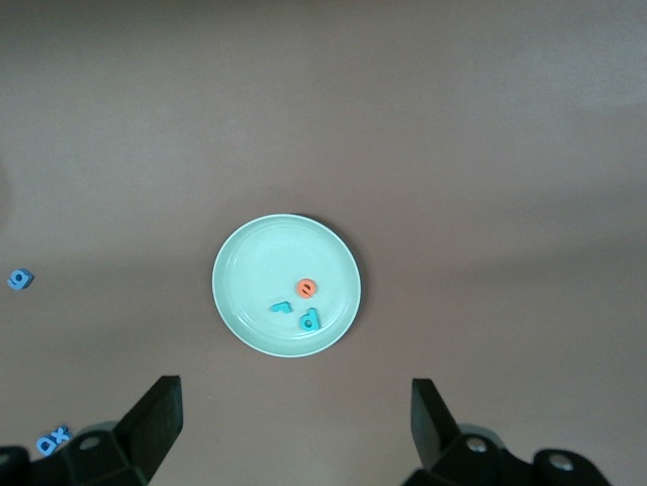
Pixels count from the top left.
Q1. Is my end effector aligned on the green plate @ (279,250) inside 0.024 m? Yes or no?
A1. No

Q2. What is the remaining forward travel for the fingers to reach the green plate? Give it in meters. A rough figure will do. Number only.
A2. 0.37

